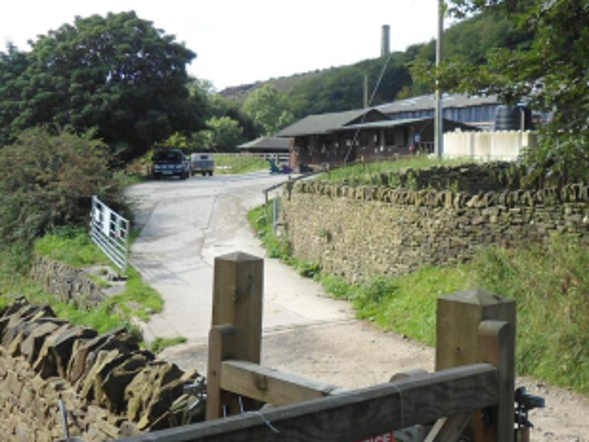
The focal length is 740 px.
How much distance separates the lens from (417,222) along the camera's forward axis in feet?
42.6

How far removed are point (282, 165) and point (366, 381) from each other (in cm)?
4706

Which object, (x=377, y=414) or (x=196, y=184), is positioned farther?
(x=196, y=184)

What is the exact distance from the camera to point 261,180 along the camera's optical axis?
1564 inches

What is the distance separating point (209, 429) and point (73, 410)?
4.87m

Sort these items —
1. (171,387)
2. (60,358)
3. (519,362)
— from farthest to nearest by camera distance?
(519,362) > (60,358) > (171,387)

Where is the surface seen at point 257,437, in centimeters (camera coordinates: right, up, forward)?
(-9, -54, 193)

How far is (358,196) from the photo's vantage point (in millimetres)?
15391

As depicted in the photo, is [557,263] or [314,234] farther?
[314,234]

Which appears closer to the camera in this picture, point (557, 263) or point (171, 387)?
point (171, 387)

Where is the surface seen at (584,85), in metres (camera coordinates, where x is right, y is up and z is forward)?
(3.03, 1.42, 7.44)

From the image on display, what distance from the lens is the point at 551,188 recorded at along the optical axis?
10360 mm

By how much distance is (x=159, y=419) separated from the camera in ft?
16.4

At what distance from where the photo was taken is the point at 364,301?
13.0 meters

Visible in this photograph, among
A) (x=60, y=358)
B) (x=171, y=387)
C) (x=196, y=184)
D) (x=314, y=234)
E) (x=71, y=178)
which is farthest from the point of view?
(x=196, y=184)

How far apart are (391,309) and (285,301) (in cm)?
267

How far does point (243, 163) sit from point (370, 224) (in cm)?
4546

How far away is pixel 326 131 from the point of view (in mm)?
46044

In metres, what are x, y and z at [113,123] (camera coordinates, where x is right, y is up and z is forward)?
(-9.54, 5.25, 40.35)

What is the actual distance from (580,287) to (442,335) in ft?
21.5

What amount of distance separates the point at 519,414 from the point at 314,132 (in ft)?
149

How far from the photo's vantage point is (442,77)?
30.3 ft

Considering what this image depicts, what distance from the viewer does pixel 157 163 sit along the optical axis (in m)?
42.5
